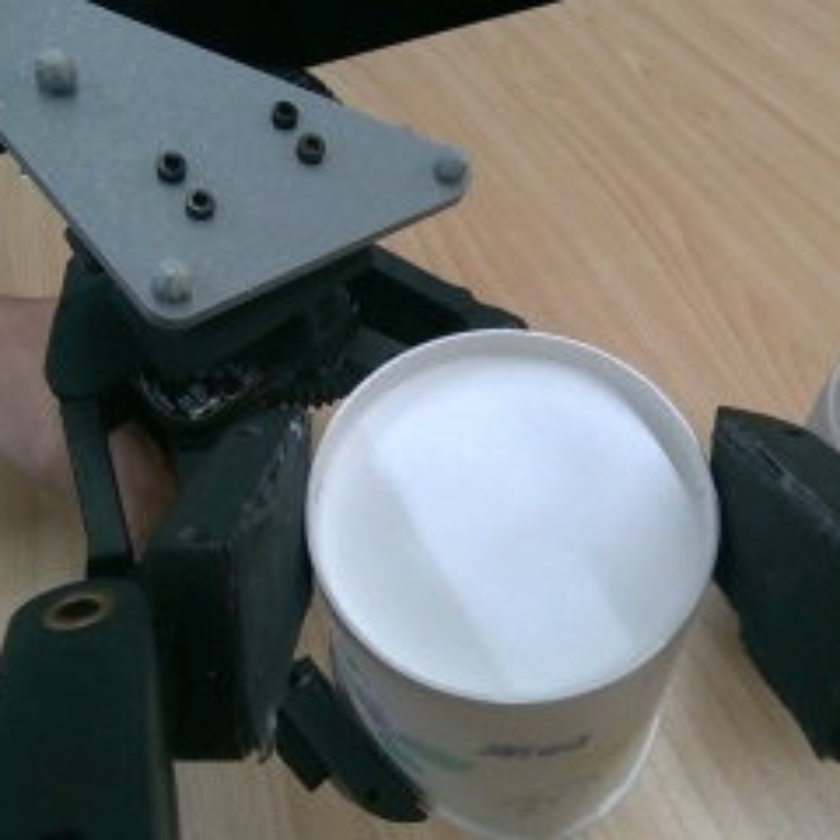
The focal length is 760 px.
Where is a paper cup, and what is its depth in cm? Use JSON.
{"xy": [512, 498], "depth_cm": 8.9}
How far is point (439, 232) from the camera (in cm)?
38.2
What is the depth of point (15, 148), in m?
0.105
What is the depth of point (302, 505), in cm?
9.0
